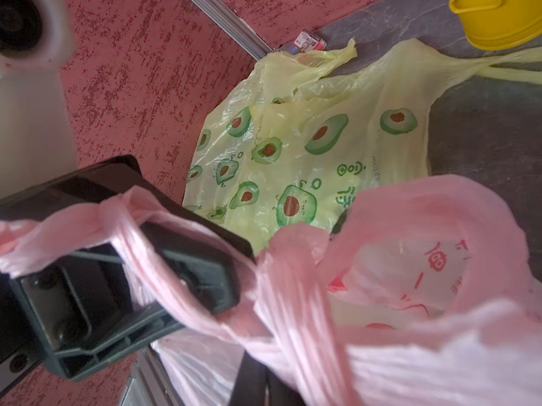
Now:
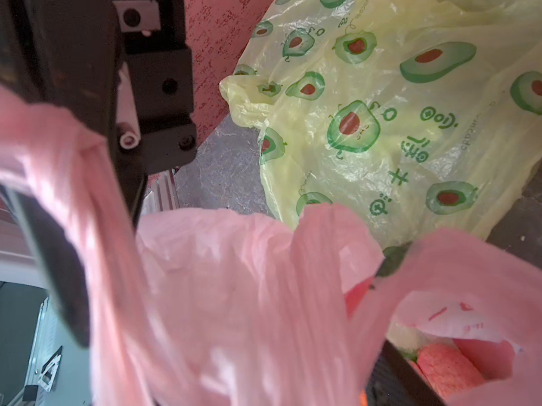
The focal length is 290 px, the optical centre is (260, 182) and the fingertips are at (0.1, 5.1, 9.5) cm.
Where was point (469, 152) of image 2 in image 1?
[383, 179]
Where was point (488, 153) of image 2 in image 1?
[395, 172]
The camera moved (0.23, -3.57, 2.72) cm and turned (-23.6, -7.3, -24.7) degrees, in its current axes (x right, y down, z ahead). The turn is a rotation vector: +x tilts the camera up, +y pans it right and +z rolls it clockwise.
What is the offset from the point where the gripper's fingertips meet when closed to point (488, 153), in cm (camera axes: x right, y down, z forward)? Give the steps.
Match in image 1: (395, 172)
Lens distortion: small
With the camera's turn undone = (395, 172) rotated by (23.6, 7.3, 24.7) degrees = (470, 120)
Disparity in y = 120 - 153 = -33 px
Pixels from centre = 120 - 182 = -62 px
Depth = (focal length * move down - pixels from centre * move ahead) / disparity = (290 * (-3.57) - (-62) * 2.72) / (-33) = (-1035.3 - (-168.64)) / (-33) = -866.66 / (-33) = 26.3 cm
Right of the camera ≈ 20.8 cm
Down from the camera ≈ -2.5 cm
From the fingertips = (right, down, depth) - fingertips = (20.8, -2.5, 26.3) - (0.1, 5.1, 9.5) = (20.7, -7.6, 16.8) cm
Is that point where the fingertips would close? no
